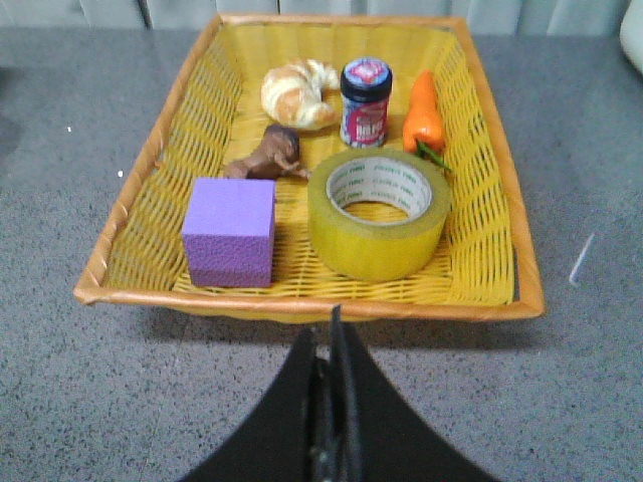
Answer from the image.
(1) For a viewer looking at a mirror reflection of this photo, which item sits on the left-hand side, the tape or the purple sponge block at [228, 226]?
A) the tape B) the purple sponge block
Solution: A)
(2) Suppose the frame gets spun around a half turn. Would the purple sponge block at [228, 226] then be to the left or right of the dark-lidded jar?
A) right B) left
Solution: A)
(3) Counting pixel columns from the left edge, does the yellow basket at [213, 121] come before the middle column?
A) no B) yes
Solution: B)
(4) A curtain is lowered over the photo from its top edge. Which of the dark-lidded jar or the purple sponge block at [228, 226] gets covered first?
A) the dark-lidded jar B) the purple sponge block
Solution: A)
